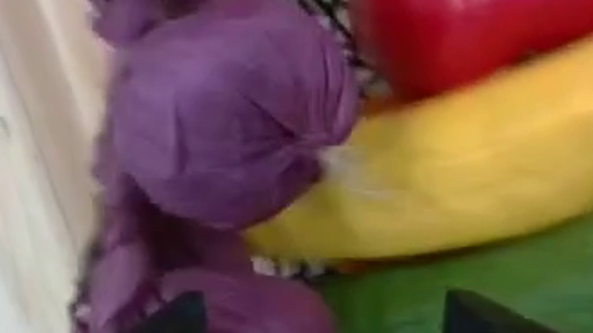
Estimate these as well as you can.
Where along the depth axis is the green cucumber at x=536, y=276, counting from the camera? Around 14.4 centimeters
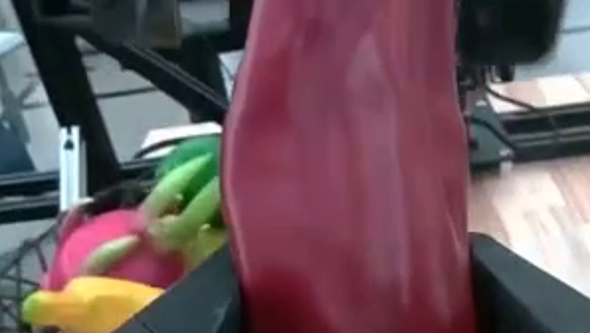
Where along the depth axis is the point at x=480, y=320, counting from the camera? Around 9.0 centimeters
